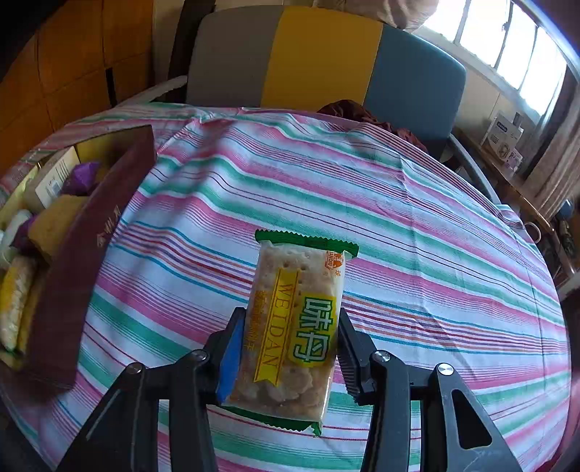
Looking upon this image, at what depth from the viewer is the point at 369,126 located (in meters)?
0.33

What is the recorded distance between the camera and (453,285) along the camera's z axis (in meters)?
0.19

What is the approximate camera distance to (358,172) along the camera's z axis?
267mm

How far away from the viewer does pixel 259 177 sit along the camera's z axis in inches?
8.94

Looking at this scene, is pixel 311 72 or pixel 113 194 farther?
pixel 311 72

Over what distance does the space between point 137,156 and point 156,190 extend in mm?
45

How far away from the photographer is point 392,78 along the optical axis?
53.6 cm

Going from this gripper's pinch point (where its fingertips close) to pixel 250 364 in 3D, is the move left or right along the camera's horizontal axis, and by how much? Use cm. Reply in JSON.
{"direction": "left", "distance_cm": 1.8}

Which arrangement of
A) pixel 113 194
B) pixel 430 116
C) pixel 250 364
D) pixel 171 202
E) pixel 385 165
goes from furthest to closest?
pixel 430 116 → pixel 385 165 → pixel 171 202 → pixel 113 194 → pixel 250 364

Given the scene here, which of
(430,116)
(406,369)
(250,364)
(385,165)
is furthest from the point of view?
(430,116)

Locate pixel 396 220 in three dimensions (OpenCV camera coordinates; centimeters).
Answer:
(12.0, -3.7, 22.8)

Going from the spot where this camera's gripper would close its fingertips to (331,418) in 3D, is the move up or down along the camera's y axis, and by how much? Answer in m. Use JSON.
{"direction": "down", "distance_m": 0.066}

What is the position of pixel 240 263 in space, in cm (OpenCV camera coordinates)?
(-3.7, 0.7, 16.5)

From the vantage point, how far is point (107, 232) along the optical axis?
138 mm

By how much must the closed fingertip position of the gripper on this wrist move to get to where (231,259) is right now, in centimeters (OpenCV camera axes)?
(-4.5, -3.2, 3.7)

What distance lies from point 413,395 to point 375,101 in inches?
33.36

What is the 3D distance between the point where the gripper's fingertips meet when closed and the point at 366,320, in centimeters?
6.4

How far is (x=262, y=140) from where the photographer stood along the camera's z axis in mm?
270

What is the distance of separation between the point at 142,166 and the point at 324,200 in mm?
196

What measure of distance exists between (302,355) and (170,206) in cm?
17.0

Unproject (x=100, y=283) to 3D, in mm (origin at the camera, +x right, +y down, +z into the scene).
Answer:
(-149, 23, 128)

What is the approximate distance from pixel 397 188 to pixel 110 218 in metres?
0.32

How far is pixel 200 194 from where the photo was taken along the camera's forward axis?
18.4 cm

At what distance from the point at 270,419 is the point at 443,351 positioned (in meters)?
0.16

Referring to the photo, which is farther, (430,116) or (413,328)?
(430,116)

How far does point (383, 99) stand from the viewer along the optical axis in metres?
0.60

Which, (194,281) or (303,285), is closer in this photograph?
(303,285)
